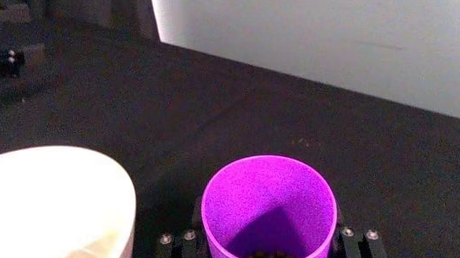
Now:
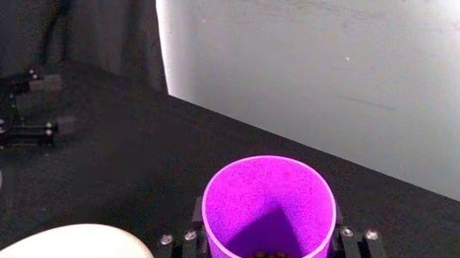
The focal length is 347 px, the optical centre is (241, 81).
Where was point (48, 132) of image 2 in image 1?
[11, 59]
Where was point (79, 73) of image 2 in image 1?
[63, 26]
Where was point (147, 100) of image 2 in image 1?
[135, 47]
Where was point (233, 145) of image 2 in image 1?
[229, 84]
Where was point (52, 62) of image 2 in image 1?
[35, 19]
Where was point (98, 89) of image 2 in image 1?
[83, 40]
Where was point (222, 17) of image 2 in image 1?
out of view
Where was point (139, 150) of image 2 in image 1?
[125, 94]
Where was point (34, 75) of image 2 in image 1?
out of view
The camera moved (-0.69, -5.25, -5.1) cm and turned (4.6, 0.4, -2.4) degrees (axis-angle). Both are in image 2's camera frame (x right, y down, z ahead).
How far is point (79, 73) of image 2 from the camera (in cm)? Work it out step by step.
In image 1: (63, 26)
Lens distortion: small
With the camera's turn undone = (63, 26) rotated by (-4.6, -0.4, 2.4) degrees = (64, 47)
Shift in y = 47 - 73 = -26 px
Pixels from centre = 47 - 81 = -34 px
Depth = (focal length × move down - pixels from centre × move ahead) / shift = (347 × (-5.25) - (-34) × (-5.1)) / (-26) = (-1821.75 - 173.4) / (-26) = -1995.15 / (-26) = 76.7 cm
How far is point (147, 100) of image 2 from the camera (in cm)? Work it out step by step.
In image 1: (135, 47)
Lens distortion: small
With the camera's turn undone = (135, 47) rotated by (-4.6, -0.4, 2.4) degrees = (134, 70)
Shift in y = 70 - 100 = -30 px
Pixels from centre = 70 - 81 = -11 px
Depth = (focal length × move down - pixels from centre × move ahead) / shift = (347 × (-5.25) - (-11) × (-5.1)) / (-30) = (-1821.75 - 56.1) / (-30) = -1877.85 / (-30) = 62.6 cm
